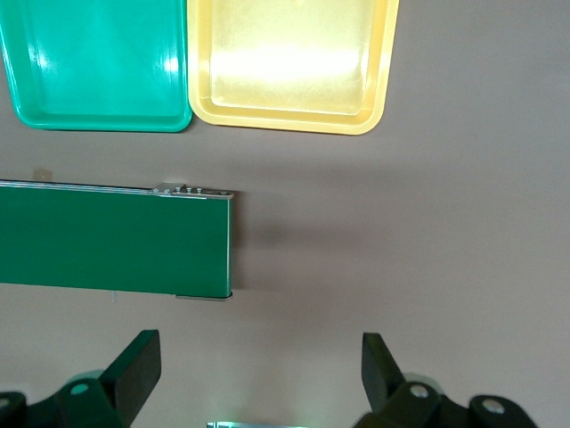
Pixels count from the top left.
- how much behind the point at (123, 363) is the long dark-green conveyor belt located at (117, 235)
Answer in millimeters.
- 362mm
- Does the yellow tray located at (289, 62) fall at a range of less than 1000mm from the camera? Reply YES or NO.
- YES
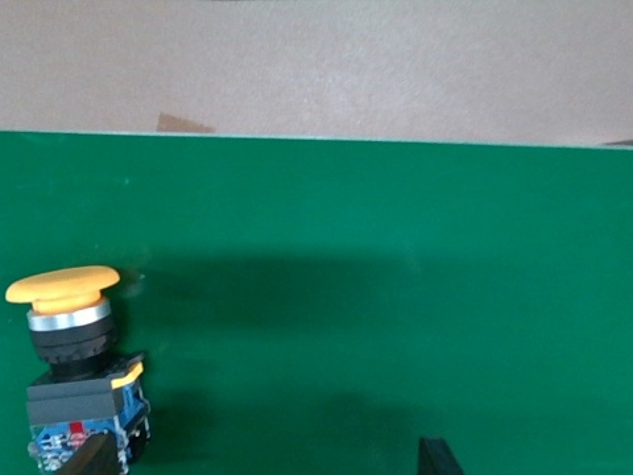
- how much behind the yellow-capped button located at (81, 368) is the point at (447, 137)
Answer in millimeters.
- 82mm
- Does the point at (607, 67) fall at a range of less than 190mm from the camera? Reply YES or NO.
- NO
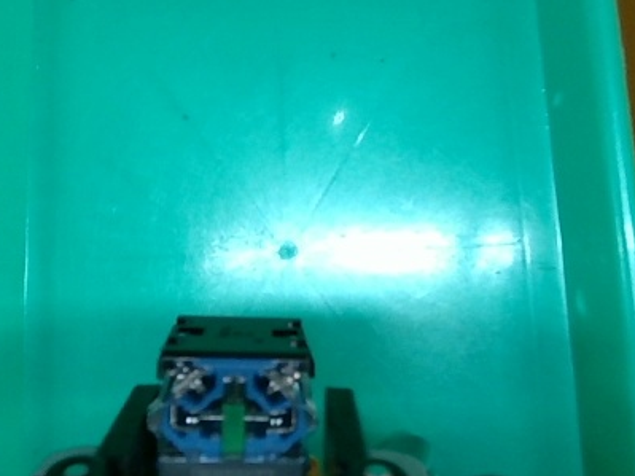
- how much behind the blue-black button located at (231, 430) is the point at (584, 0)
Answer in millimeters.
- 94mm
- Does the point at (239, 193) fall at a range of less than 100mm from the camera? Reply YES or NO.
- NO
